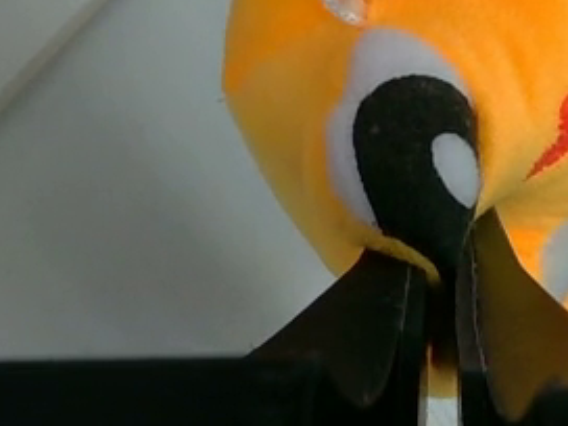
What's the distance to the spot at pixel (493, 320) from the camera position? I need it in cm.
8.8
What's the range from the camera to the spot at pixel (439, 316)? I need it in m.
0.107
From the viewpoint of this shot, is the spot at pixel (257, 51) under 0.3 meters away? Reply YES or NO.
YES.
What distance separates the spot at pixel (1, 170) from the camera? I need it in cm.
49.2
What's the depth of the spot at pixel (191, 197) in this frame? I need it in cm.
49.0
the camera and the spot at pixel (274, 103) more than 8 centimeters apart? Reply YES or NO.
YES.
